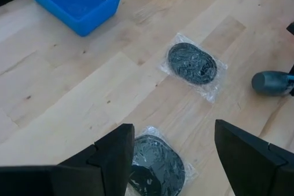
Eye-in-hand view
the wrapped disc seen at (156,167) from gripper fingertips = 18.0 cm
